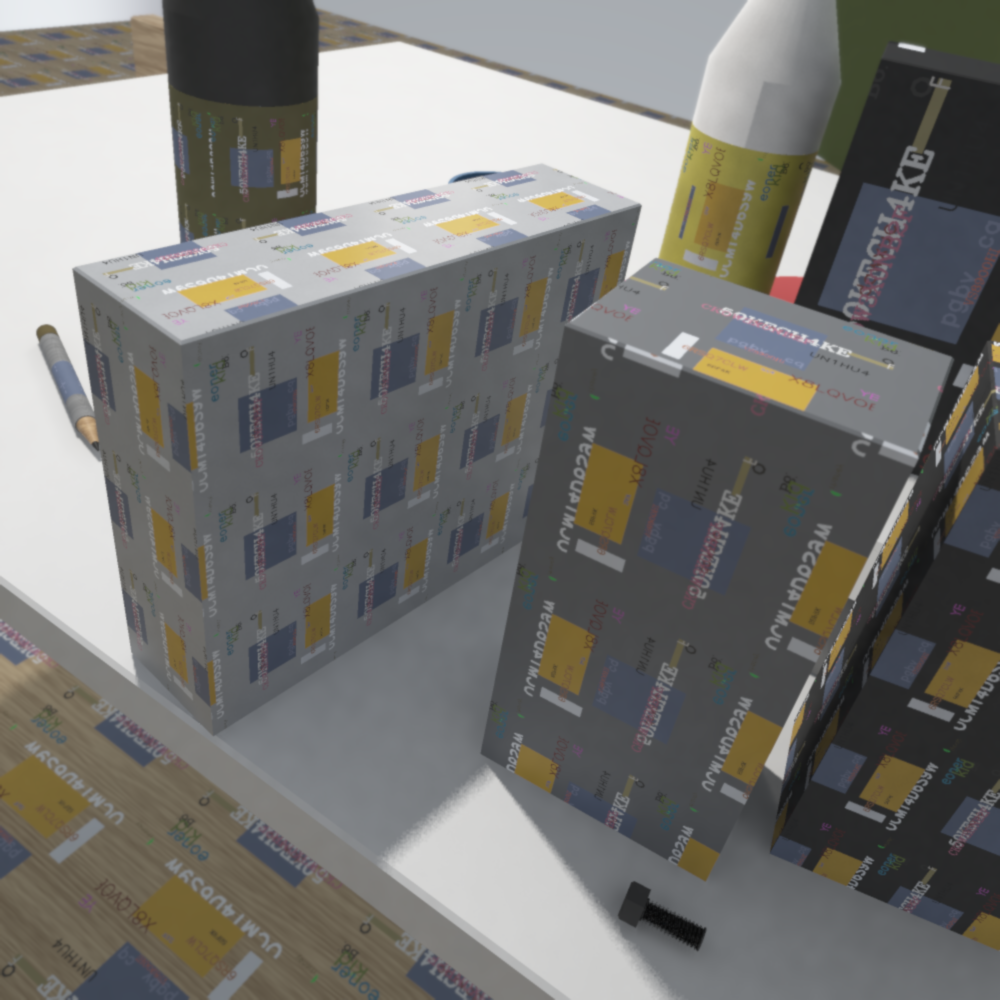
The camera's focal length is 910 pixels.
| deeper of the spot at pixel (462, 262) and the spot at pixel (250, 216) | the spot at pixel (250, 216) |
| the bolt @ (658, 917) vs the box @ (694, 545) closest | the box |
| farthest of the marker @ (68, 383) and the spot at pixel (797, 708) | the marker @ (68, 383) |
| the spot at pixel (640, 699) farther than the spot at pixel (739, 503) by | 0.052 m |
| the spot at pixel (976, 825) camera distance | 0.285 m |
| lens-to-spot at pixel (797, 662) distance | 0.252 m |
